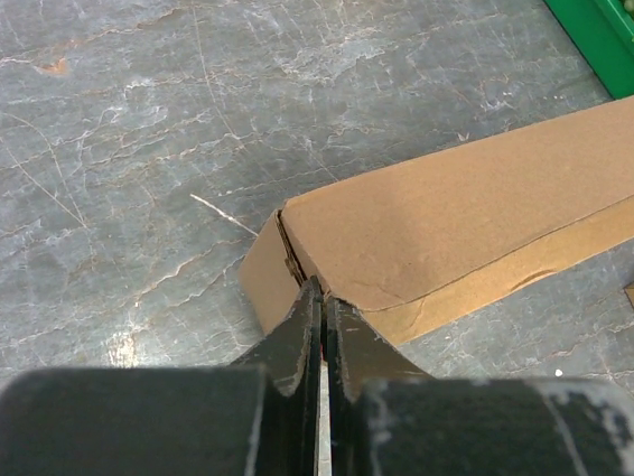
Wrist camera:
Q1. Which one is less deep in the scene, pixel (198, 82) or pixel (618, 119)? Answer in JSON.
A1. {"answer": "pixel (618, 119)"}

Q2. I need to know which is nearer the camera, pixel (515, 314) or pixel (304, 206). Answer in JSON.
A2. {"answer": "pixel (304, 206)"}

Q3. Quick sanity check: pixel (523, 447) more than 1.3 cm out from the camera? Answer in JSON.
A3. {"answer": true}

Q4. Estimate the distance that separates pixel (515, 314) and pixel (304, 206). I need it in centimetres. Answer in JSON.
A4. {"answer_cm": 29.4}

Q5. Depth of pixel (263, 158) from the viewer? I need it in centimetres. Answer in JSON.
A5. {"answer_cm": 34.7}

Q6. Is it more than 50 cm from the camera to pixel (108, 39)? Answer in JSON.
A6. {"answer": false}

